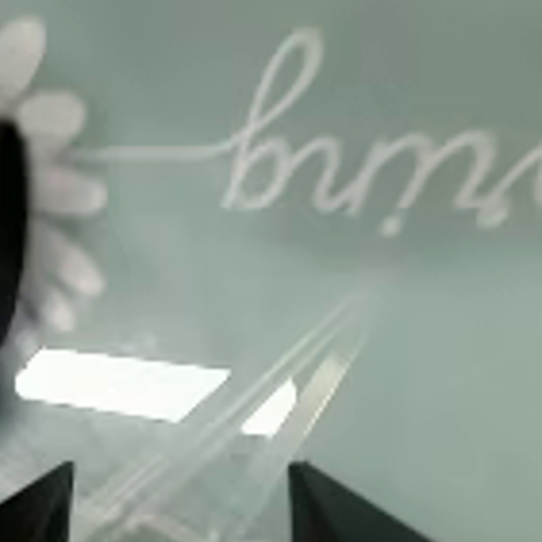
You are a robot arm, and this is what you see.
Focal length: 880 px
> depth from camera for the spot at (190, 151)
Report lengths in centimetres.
20.3 centimetres.
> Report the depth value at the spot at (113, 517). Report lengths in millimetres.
276 millimetres.
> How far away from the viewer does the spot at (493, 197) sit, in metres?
0.174 metres.
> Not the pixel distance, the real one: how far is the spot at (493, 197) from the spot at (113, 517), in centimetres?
16.6 centimetres.
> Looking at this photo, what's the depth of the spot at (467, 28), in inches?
6.4 inches.
